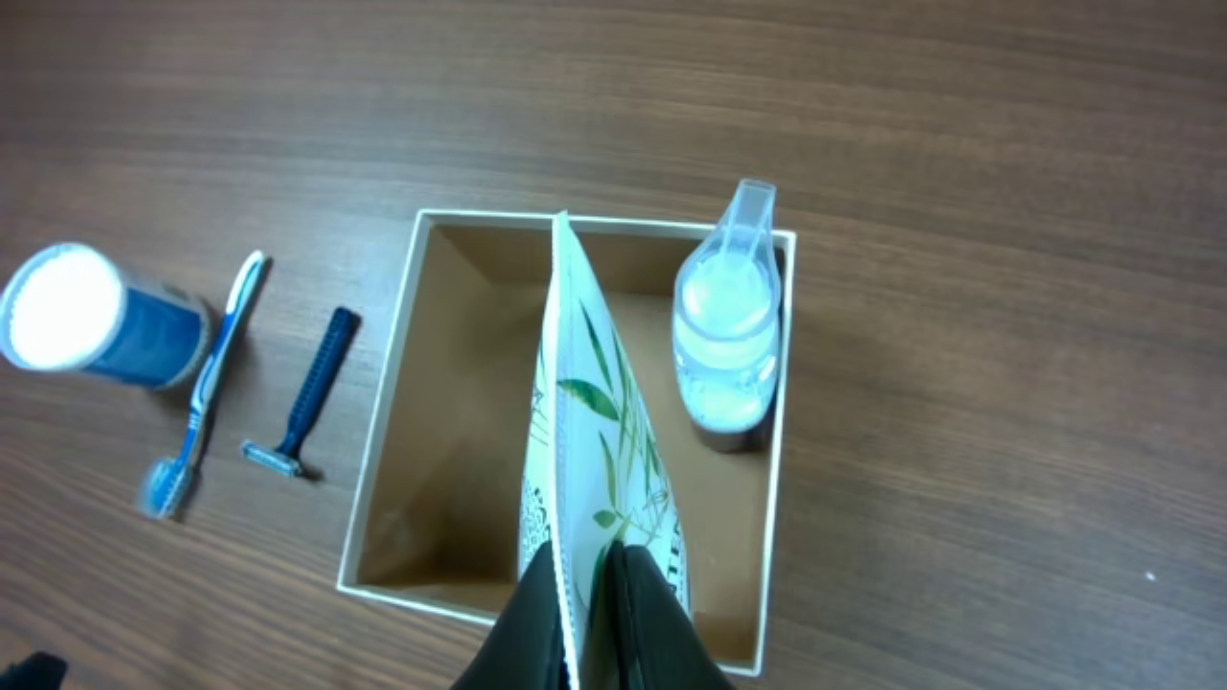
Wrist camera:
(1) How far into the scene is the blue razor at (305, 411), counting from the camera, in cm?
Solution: roughly 40.4 cm
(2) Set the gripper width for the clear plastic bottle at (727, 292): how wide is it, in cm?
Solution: roughly 3.4 cm
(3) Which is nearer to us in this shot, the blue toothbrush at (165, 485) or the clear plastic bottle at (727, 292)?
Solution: the clear plastic bottle
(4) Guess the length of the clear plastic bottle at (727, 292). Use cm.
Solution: roughly 8.8 cm
